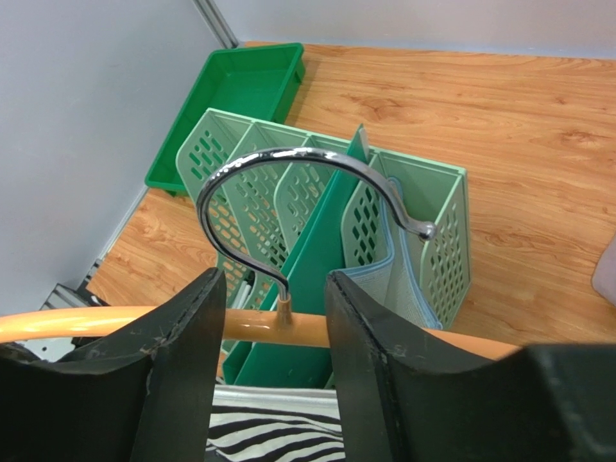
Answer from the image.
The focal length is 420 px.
Along the camera's viewing axis, the point at x=350, y=406 is 3.7 inches out.
Out of the point at x=456, y=161 and the point at x=414, y=306, the one further from the camera is the point at x=456, y=161.
Out of the point at x=568, y=90 and the point at x=547, y=253, closest to the camera is the point at x=547, y=253.
Looking through the camera, the point at x=520, y=140 is about 26.0 inches away.
